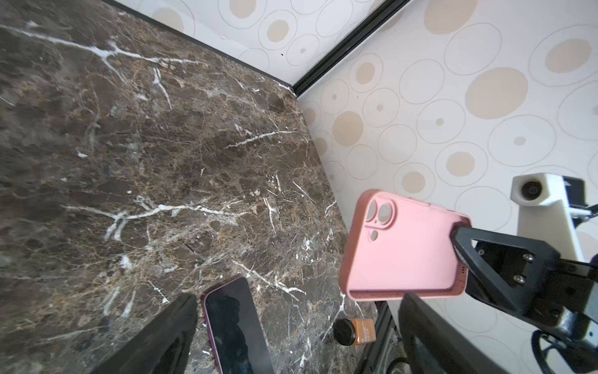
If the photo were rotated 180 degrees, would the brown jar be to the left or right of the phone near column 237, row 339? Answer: Left
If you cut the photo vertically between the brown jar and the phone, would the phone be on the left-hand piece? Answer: Yes
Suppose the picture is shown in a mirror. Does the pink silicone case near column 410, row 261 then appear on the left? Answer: Yes
